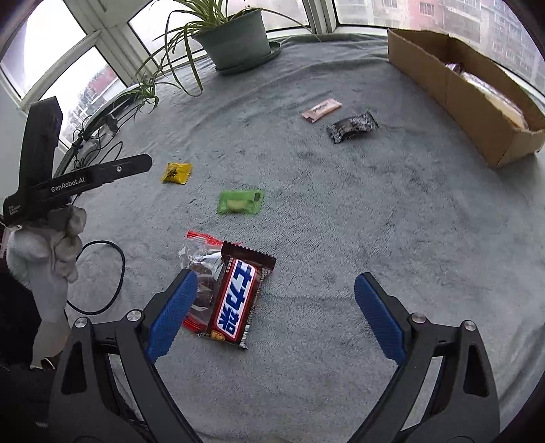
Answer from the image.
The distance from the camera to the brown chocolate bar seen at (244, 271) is 14 centimetres.
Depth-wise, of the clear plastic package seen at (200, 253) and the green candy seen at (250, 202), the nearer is the clear plastic package.
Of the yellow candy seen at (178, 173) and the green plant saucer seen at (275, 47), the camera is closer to the yellow candy.
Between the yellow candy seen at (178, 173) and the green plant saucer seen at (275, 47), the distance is 36 centimetres.
